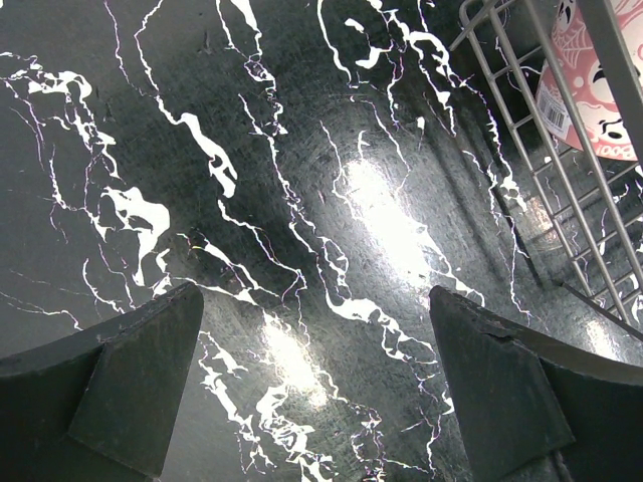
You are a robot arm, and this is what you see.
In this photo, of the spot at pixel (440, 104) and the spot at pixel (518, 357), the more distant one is the spot at pixel (440, 104).
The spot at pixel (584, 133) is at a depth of 18 cm.
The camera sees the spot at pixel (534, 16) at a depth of 17 cm.
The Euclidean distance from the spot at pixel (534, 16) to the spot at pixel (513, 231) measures 13 cm.
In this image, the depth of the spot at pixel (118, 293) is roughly 23 cm.
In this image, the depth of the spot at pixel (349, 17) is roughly 22 cm.
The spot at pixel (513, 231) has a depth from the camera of 26 cm.
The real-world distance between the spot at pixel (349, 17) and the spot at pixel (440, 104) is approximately 7 cm.
